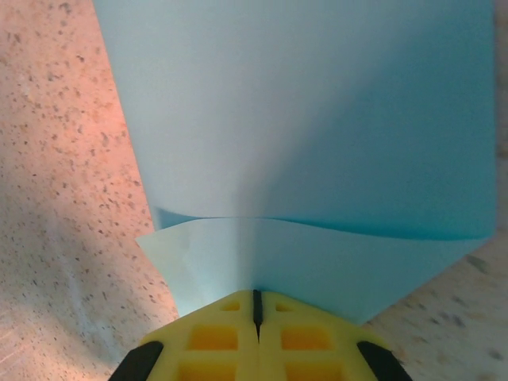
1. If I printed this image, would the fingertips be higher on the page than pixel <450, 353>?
Yes.
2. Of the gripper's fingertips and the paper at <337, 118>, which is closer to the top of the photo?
The paper at <337, 118>.
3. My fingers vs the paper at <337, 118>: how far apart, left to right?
1.6cm to the right.
